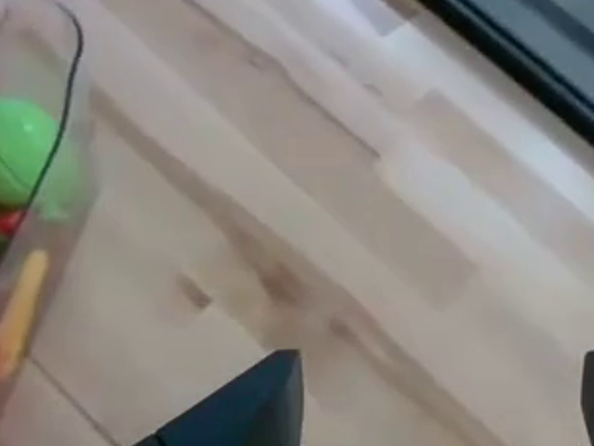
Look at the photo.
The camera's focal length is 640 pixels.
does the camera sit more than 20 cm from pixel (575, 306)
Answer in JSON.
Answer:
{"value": true}
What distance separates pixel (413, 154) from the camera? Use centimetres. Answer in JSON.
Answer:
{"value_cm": 42.7}
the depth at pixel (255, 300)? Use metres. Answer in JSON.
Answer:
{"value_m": 0.370}
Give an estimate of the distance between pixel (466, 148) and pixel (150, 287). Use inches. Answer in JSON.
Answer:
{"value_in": 8.7}
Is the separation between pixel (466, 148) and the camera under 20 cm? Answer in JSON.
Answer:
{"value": false}
